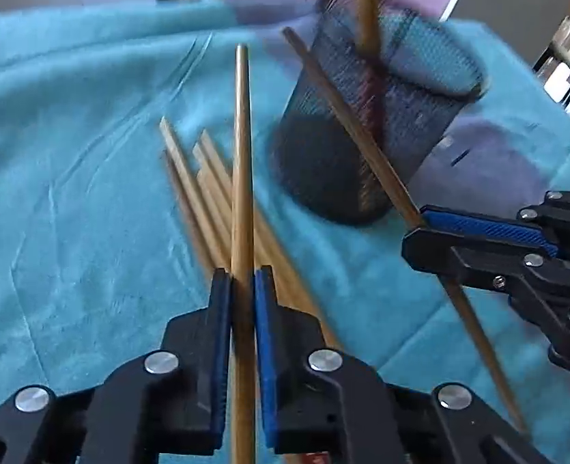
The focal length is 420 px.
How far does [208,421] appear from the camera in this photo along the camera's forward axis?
72 mm

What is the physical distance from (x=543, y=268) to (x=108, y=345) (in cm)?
16.0

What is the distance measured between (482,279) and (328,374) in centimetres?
7.9

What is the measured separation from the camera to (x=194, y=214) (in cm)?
19.8

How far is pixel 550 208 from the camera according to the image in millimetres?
157

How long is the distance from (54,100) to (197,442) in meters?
0.20

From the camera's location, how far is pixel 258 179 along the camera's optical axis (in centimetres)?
22.2

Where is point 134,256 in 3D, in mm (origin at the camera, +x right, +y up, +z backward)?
(-65, -12, -176)

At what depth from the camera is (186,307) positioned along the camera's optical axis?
6.79 inches

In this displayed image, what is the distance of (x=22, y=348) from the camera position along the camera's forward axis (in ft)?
0.45

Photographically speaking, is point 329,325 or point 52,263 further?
point 329,325

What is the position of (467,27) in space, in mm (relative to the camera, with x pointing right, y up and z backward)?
(258, 265, -484)

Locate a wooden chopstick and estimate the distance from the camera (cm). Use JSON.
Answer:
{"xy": [244, 169], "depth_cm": 15.6}

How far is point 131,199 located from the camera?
0.624 ft

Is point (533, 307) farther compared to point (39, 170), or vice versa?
point (39, 170)

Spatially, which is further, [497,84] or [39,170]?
[497,84]

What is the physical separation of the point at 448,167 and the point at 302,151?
13.4 cm

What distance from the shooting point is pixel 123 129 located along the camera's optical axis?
0.689ft
